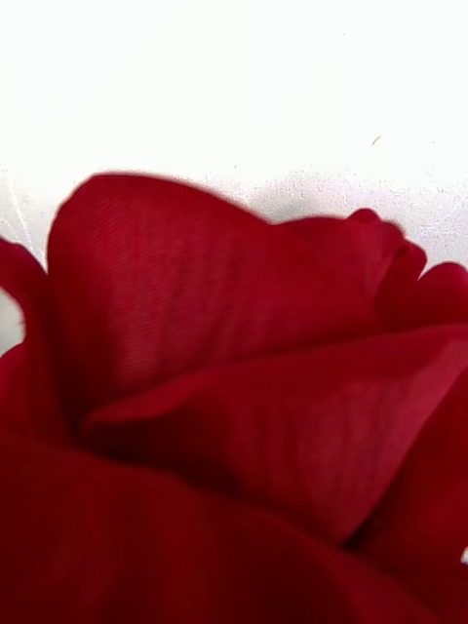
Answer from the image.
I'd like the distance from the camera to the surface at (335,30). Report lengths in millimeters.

77 millimeters

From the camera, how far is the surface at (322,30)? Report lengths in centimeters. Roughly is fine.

8 centimeters

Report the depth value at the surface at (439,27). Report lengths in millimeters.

73 millimeters

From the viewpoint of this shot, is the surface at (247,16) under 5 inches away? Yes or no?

yes

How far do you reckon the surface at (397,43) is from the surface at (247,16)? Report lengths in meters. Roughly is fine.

0.03 meters

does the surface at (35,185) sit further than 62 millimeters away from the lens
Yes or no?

yes

